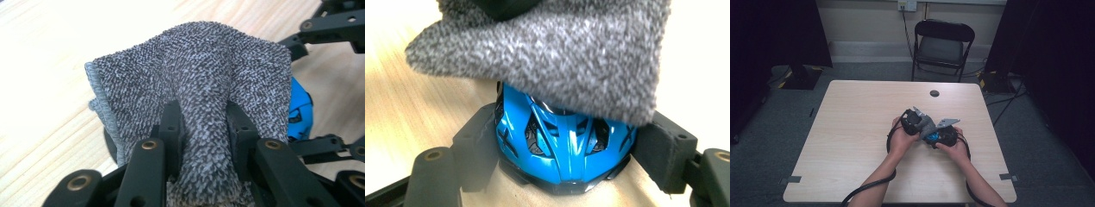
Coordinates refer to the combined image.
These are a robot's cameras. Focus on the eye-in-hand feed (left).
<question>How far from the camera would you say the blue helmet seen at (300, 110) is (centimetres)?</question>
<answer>The blue helmet seen at (300, 110) appears at a camera distance of 13.4 centimeters.</answer>
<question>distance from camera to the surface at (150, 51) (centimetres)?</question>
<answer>The distance between the camera and the surface at (150, 51) comes out to 11.5 centimeters.</answer>
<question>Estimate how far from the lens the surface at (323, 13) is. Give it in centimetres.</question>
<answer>The camera depth at the surface at (323, 13) is 13.3 centimeters.</answer>
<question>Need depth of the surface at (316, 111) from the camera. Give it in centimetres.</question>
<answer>The surface at (316, 111) has a depth from the camera of 15.1 centimeters.</answer>
